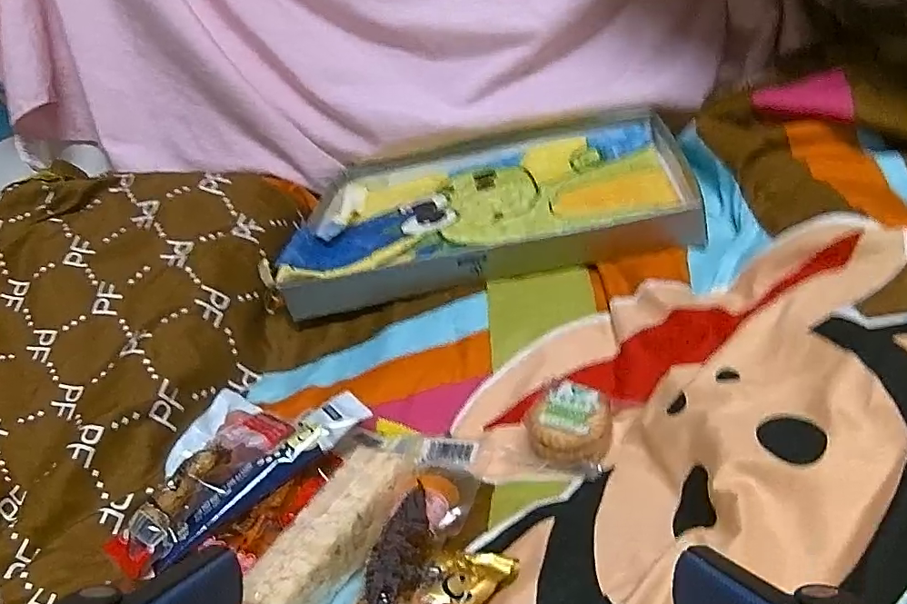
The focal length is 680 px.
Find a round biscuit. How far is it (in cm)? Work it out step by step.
Position in the image: (569, 427)
Endpoints: (524, 418), (610, 428)
Size in pixels = √((610 − 524)² + (428 − 418)²) = 87 px
Physical size ≈ 5.3 cm
Distance = focal length × physical size ÷ size in pixels = 680 × 5.3 ÷ 87 = 41.4 cm
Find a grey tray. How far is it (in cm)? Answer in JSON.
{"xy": [499, 268], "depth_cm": 51.7}
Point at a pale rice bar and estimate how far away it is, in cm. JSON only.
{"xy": [331, 531], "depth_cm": 34.5}
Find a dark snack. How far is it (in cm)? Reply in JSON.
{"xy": [399, 549], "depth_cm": 32.8}
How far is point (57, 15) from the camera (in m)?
0.635
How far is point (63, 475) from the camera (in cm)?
41.6
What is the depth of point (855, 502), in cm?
26.1
